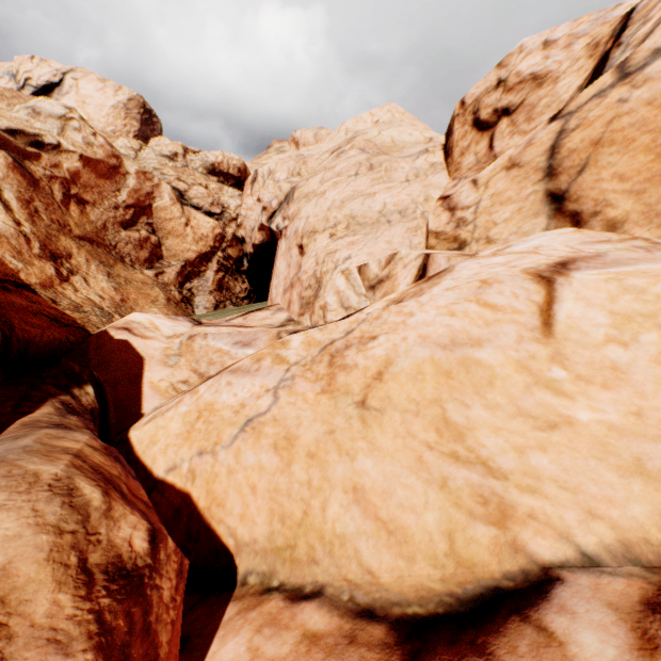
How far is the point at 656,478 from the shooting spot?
3.36 m

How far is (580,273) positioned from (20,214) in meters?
16.7

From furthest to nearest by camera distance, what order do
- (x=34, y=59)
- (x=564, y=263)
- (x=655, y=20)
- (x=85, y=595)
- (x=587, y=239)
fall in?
(x=34, y=59) > (x=655, y=20) > (x=587, y=239) > (x=564, y=263) > (x=85, y=595)

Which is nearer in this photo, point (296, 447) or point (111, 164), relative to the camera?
point (296, 447)

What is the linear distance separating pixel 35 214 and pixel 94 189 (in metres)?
3.67

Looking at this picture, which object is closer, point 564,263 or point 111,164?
point 564,263

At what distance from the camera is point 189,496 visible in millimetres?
5171

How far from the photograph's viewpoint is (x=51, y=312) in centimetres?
1154

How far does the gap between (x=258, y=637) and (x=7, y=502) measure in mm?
2503

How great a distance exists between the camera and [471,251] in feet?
30.0

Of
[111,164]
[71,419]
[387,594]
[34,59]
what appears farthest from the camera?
[34,59]

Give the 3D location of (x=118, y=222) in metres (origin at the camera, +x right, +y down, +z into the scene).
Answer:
(-10.43, -5.34, 16.64)

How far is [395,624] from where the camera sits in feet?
9.71

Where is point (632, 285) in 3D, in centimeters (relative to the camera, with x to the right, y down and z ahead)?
(407, -61, 465)

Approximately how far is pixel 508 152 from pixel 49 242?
15954mm

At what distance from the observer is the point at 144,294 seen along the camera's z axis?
54.7 ft

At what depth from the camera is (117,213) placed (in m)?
16.6

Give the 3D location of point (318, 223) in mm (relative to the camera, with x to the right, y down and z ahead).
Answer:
(-481, -4193, 13286)

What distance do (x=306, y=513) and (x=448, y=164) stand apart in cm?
1457

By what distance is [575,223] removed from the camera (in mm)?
7332

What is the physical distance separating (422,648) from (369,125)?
88.3 feet

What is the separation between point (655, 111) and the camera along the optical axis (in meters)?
6.49

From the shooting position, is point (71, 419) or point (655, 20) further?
point (655, 20)
